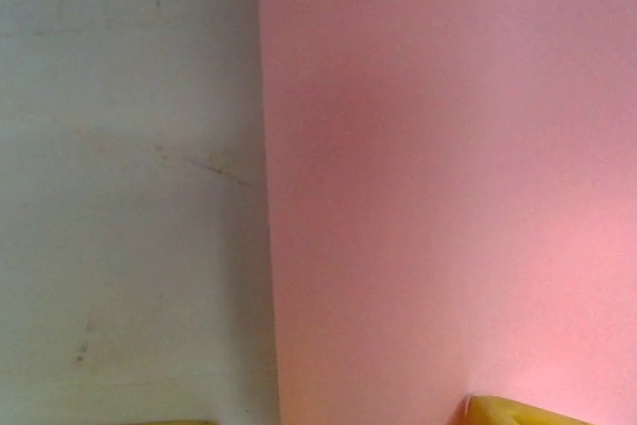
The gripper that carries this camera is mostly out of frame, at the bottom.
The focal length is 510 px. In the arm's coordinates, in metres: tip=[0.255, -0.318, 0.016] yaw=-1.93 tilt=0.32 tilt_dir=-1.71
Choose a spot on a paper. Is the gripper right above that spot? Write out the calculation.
Paper: pixel (486, 180)
Spot straight below the gripper: (323, 418)
Gap right in the picture ≈ 0.028 m
Gap up in the picture ≈ 0.042 m
Picture right, in the arm's axes = (cos(yaw), sin(yaw)) = (cos(-1.93), sin(-1.93)) = (-0.352, -0.936)
Picture up, in the arm's axes = (-sin(yaw), cos(yaw)) = (0.936, -0.352)
Move = gap right × picture right + gap up × picture up = 0.028 × (-0.352, -0.936) + 0.042 × (0.936, -0.352) = (0.029, -0.041) m
New position = tip + move = (0.255, -0.318) + (0.029, -0.041) = (0.284, -0.359) m
Distance to move = √(0.029² + (-0.041)²) = 0.050 m
Lined up (within 0.02 m)? 0.050 ≥ 0.02, so no
